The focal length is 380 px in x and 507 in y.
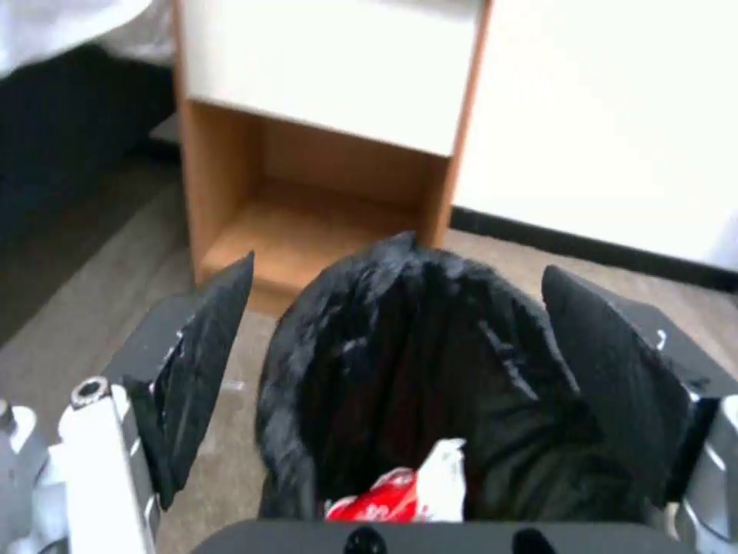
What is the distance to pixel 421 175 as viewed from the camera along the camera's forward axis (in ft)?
2.702

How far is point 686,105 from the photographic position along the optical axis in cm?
80.1

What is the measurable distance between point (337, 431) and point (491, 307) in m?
0.169

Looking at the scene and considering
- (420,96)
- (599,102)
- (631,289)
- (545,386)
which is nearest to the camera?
(545,386)

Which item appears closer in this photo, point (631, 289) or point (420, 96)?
point (420, 96)

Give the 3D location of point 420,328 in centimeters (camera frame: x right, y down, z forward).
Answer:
(4.9, 3.8, 35.6)

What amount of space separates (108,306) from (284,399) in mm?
564

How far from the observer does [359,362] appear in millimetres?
344

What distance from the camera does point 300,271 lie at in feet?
2.143

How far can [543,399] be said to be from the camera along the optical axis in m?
0.314

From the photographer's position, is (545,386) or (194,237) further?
(194,237)

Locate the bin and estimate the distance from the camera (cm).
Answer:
(430,386), 37.4 cm

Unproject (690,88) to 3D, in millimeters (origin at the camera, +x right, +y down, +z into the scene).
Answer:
(683, -298, 787)

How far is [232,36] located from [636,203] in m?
0.929

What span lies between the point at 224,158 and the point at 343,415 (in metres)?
0.447

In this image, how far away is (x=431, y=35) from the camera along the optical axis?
17.40 inches

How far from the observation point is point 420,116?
484mm

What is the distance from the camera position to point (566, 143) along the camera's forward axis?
860 mm
